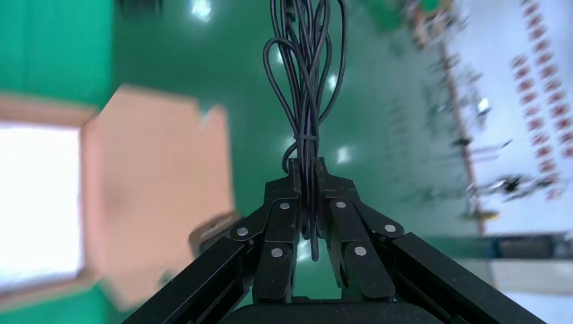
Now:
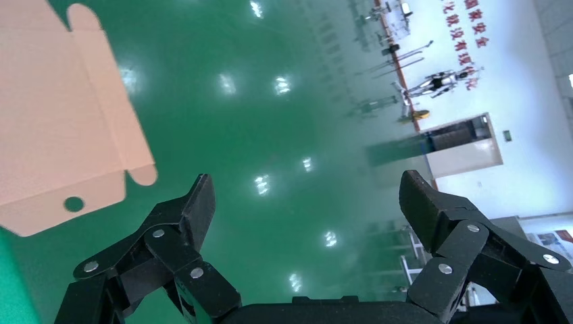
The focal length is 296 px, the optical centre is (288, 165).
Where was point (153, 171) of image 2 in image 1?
hidden
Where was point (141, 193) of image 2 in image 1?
hidden
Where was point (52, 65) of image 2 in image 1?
[181, 156]
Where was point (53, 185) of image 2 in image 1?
[153, 265]
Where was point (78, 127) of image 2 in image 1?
[185, 212]
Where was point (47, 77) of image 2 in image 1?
[175, 167]
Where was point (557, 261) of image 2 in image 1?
on the gripper
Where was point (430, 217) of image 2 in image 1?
on the gripper
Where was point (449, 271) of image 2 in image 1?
on the gripper
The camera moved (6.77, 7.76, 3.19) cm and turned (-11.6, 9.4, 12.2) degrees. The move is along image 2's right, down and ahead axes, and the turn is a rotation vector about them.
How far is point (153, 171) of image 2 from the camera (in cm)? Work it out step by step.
Match in image 1: hidden, so can't triangulate
Estimated depth: about 49.2 cm
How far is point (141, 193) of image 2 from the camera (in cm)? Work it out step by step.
Match in image 1: hidden, so can't triangulate
Estimated depth: about 46.7 cm
